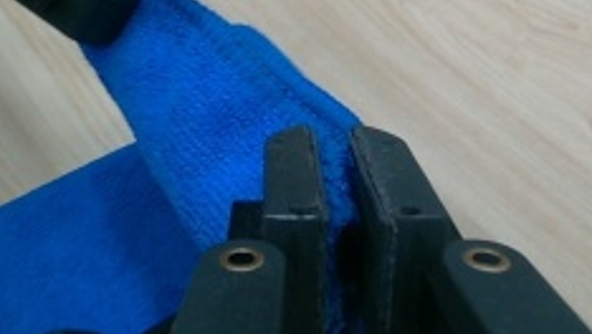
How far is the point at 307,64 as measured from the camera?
0.271 m

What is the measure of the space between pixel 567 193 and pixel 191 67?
0.535 feet

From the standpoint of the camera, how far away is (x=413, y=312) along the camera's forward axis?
3.03 inches

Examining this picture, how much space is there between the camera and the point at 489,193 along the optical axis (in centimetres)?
22.4

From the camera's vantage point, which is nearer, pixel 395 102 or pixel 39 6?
pixel 39 6

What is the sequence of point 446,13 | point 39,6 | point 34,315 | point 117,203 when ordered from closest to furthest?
point 39,6, point 34,315, point 117,203, point 446,13

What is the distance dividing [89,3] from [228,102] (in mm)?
50

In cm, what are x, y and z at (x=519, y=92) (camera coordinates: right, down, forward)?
(10.5, -3.5, 25.8)

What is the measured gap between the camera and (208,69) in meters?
0.141

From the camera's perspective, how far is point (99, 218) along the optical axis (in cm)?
21.1

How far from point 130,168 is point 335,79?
10.5cm

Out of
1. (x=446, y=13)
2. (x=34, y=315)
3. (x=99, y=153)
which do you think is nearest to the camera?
(x=34, y=315)

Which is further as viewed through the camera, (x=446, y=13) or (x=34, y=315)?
(x=446, y=13)

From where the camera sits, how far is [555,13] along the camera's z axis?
0.293 meters

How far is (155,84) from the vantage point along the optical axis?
0.145 m

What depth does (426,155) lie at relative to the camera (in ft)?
0.774

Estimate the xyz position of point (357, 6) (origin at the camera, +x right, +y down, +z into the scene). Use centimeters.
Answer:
(3.4, -8.9, 30.1)

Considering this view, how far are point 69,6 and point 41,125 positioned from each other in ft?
0.397

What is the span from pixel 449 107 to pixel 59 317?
0.598ft

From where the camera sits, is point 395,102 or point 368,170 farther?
point 395,102

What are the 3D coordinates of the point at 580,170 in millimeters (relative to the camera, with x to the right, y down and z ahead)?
(118, 1, 230)

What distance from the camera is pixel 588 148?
23.7 cm

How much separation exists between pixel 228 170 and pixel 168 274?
9.3 centimetres
